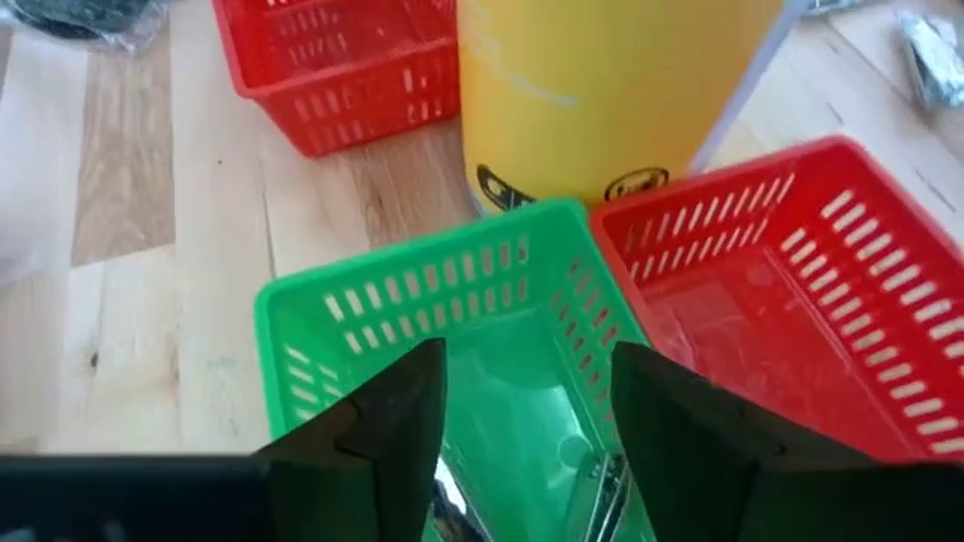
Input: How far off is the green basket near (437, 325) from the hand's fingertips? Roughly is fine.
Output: 100 mm
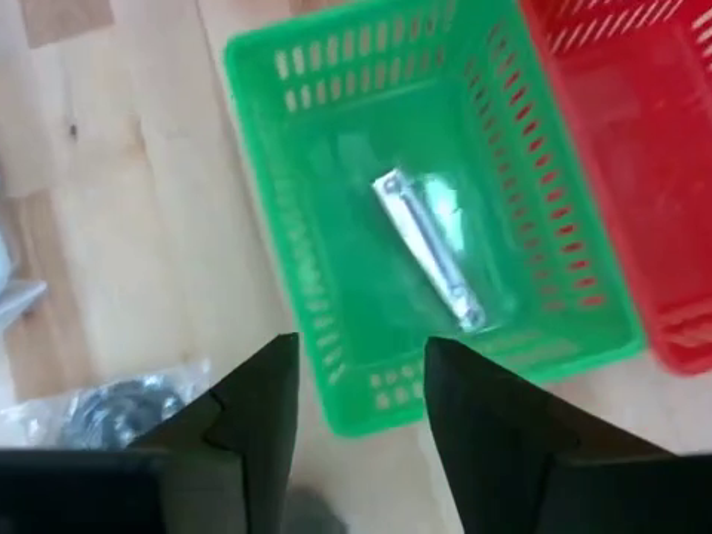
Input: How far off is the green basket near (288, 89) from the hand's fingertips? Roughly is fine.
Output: 141 mm
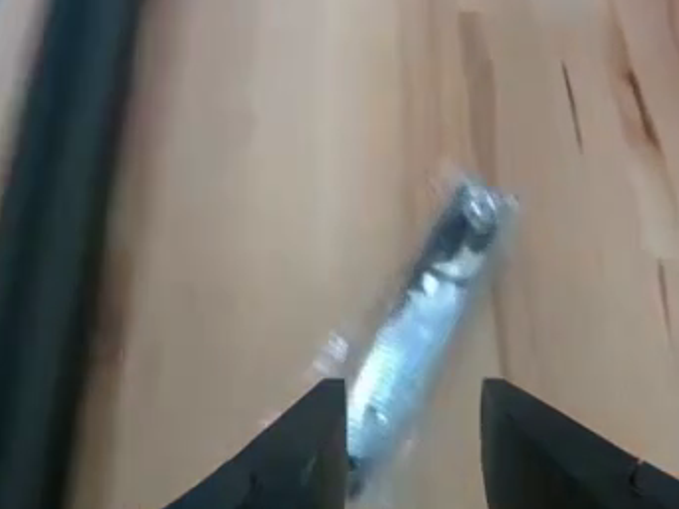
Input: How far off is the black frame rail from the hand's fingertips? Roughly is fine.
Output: 95 mm
